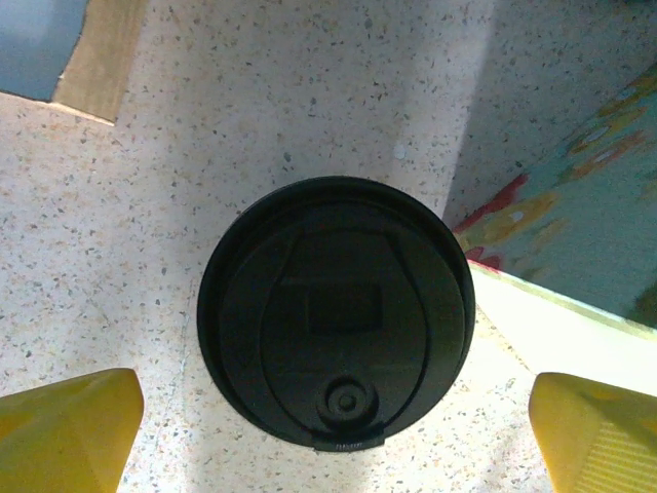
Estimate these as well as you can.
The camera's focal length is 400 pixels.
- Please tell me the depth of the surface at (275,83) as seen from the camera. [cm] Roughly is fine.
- 22 centimeters.
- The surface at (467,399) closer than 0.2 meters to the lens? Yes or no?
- No
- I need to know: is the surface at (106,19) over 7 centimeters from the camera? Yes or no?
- Yes
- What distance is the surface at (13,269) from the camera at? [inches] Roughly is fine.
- 9 inches or so.
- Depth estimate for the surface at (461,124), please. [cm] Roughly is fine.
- 23 centimeters from the camera.
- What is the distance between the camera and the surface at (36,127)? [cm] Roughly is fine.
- The surface at (36,127) sits about 21 centimeters away.
